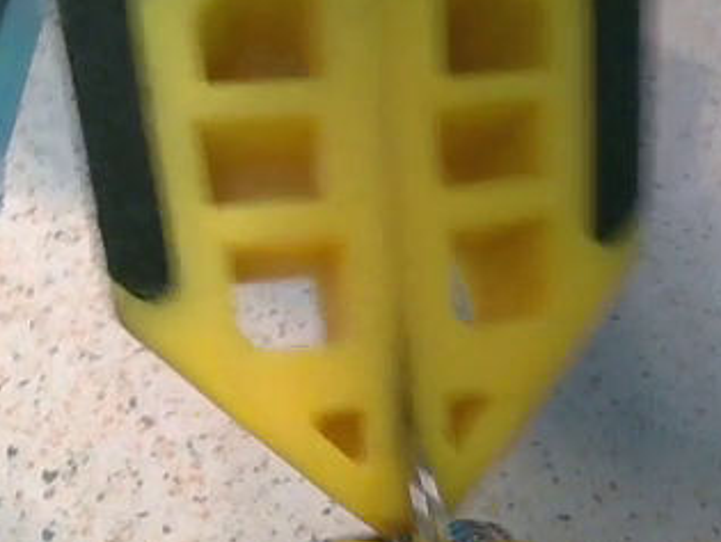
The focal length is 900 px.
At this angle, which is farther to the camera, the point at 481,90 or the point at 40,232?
the point at 40,232

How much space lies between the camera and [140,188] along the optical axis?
0.077 metres

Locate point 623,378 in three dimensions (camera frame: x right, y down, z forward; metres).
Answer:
(0.094, 0.038, 0.316)

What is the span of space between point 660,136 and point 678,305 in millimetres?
93

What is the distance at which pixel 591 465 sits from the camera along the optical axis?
0.294 meters

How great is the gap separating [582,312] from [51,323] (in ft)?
0.749

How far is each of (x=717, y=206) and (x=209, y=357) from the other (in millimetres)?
341

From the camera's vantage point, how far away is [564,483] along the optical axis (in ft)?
0.945

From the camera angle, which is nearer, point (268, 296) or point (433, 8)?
point (433, 8)

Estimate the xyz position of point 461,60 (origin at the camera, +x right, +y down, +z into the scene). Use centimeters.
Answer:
(1.0, -2.1, 9.1)

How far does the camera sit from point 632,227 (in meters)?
0.086

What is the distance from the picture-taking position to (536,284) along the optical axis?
0.088 metres

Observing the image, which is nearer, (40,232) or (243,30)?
(243,30)

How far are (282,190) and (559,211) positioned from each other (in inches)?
1.06

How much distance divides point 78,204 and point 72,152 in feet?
0.078

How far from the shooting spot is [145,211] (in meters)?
0.078

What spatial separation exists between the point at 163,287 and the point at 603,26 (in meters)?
0.046

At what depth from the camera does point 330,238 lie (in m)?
0.081

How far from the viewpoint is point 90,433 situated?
0.873 feet

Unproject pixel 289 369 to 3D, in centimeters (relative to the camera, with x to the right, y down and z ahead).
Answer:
(-0.6, 0.9, 8.3)

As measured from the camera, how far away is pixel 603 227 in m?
0.086
